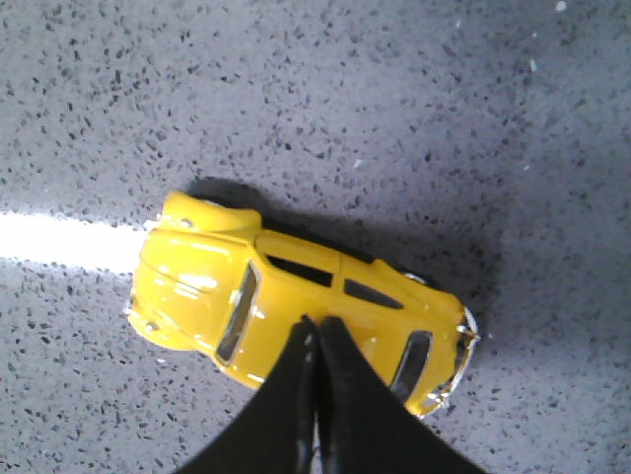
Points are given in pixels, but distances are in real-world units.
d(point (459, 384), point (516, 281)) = 1.6in
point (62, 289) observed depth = 6.6in
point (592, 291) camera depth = 6.4in
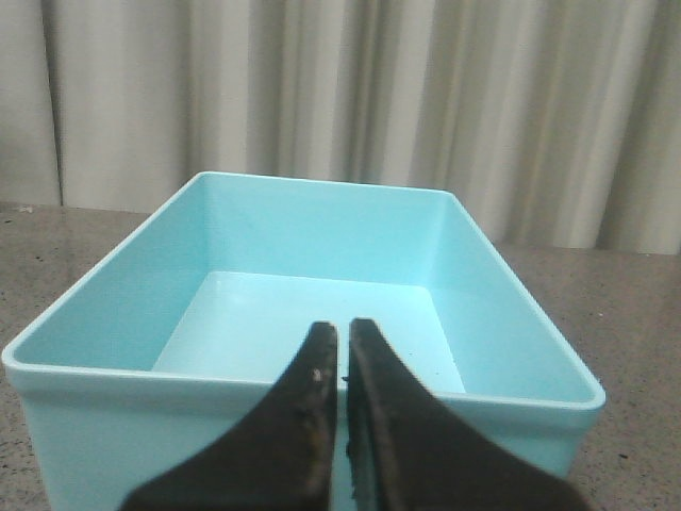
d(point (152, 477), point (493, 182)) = 21.9in
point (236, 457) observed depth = 2.4in
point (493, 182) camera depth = 26.7in
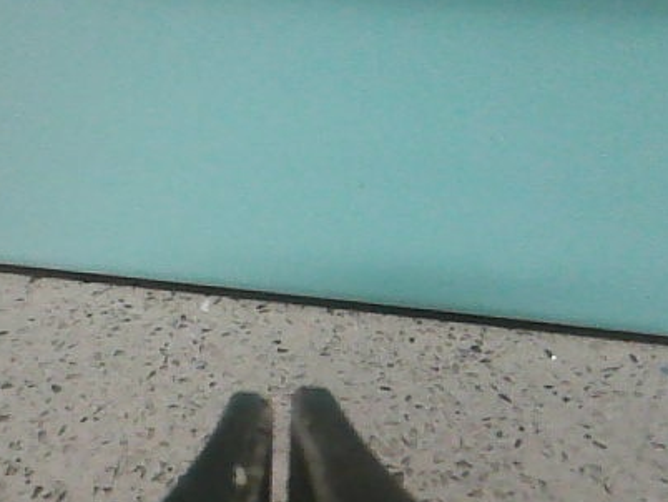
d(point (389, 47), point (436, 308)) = 2.9in
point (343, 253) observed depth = 8.1in
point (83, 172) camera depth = 7.7in
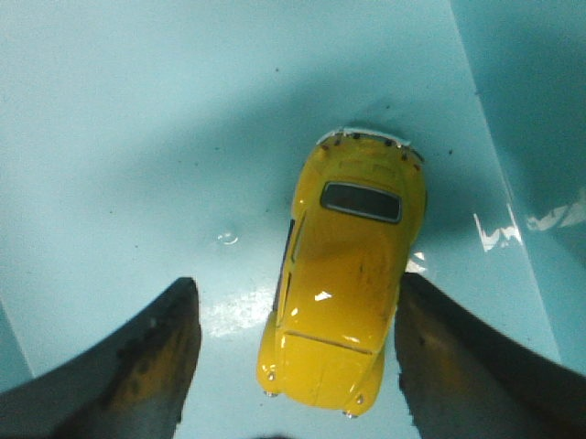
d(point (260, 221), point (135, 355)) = 4.2in
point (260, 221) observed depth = 7.1in
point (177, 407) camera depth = 3.9in
